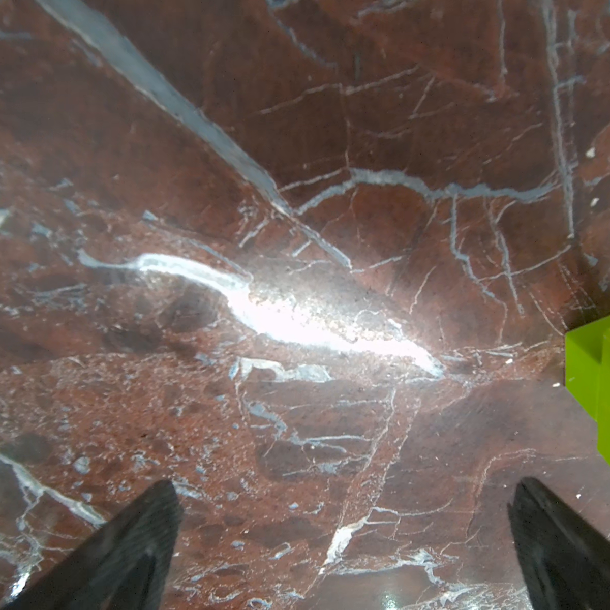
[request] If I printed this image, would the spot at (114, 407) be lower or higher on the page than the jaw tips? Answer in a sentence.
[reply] The spot at (114, 407) is higher in the image.
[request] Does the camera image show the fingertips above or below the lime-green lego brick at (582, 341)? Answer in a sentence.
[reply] The fingertips appear below the lime-green lego brick at (582, 341) in the camera image.
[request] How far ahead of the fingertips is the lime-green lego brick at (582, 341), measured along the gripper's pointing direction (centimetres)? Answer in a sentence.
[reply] Projected onto the approach axis, the distance from the fingertips to the lime-green lego brick at (582, 341) comes to 4.9 centimetres.
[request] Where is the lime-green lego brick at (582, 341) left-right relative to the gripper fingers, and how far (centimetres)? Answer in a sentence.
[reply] Laterally, the lime-green lego brick at (582, 341) lies away from the gripper tips by 9.0 centimetres right.
